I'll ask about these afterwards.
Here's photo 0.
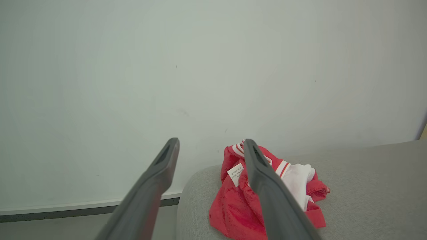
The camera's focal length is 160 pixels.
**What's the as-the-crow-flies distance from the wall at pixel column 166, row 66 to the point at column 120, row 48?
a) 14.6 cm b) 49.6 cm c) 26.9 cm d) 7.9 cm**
a

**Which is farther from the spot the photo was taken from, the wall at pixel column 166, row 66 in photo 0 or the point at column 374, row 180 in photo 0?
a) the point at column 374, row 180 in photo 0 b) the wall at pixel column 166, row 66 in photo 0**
b

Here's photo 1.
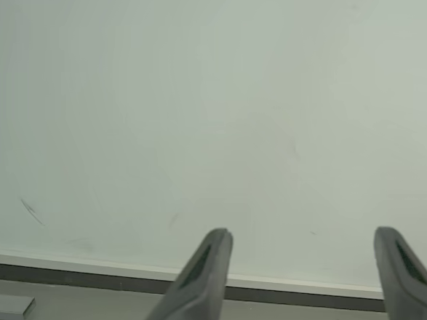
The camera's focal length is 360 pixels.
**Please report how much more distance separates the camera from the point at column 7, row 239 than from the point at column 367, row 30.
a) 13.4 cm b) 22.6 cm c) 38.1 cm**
b

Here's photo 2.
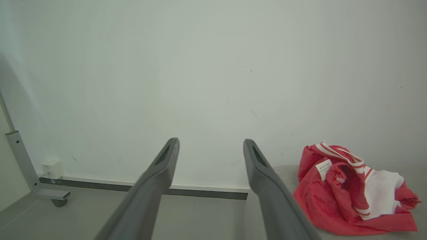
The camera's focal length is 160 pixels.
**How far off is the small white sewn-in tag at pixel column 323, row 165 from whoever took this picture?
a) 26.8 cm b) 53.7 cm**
a

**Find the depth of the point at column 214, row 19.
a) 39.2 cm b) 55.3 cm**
b

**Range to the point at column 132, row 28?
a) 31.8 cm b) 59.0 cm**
b

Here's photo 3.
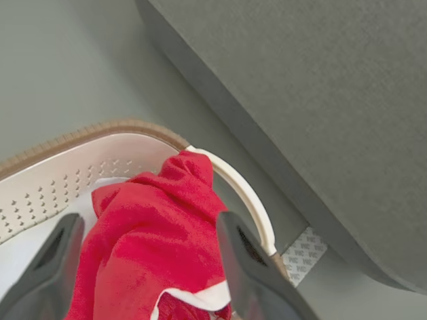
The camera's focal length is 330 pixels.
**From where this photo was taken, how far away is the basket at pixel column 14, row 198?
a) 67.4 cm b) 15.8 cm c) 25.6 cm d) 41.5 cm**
c

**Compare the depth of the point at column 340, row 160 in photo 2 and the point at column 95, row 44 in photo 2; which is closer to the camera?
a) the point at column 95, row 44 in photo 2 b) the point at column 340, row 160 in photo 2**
b

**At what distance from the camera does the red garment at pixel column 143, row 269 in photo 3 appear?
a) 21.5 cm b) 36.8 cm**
a

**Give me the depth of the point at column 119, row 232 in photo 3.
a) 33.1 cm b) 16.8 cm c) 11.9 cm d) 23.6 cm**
d

